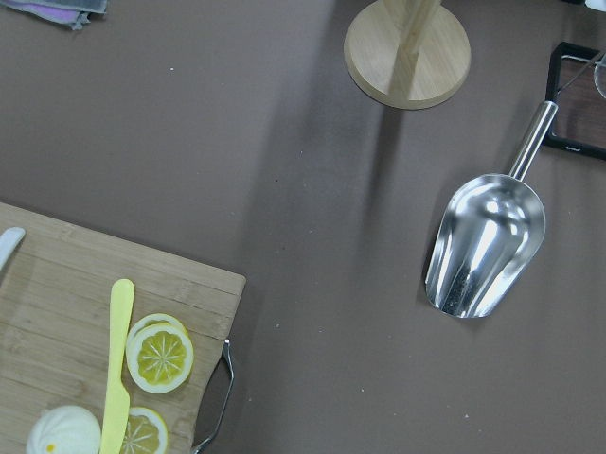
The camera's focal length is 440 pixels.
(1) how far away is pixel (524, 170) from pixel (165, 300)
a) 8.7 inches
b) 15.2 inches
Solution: b)
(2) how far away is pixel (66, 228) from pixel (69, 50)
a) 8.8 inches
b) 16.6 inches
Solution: a)
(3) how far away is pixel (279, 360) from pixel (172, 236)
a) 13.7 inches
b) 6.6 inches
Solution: b)
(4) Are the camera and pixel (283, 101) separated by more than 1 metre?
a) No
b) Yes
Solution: a)
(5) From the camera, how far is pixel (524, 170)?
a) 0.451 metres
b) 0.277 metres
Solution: a)
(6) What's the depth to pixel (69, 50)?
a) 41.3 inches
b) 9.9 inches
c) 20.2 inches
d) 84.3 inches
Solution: c)
